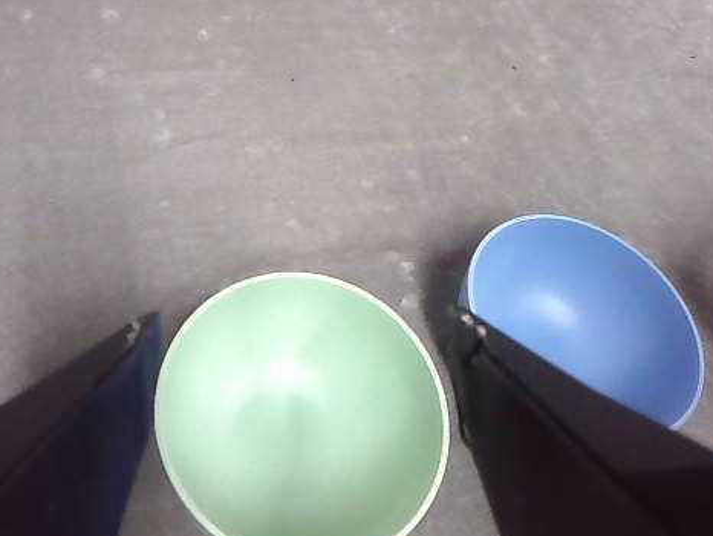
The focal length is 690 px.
[request] My camera shows the green bowl located at (302, 424); should I move up or down in this frame to point straight at it? Return JSON.
[reply] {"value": "down"}
[request] Exercise: find the lateral displacement from the fingertips to the green bowl located at (302, 424). [centimetres] Return JSON. Use signs: + is right.
[reply] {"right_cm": -0.2}
[request] Along the direction of approach, how far does the blue bowl located at (557, 282) lie ahead of the tips? [centimetres] Return JSON.
[reply] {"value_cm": 31.8}
[request] What direction, left or right, puts the gripper in line with the blue bowl located at (557, 282)? Return JSON.
[reply] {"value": "right"}
[request] How far does the arm still need to advance before the fingertips are even with the green bowl located at (302, 424)? [centimetres] Return JSON.
[reply] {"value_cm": 22.1}
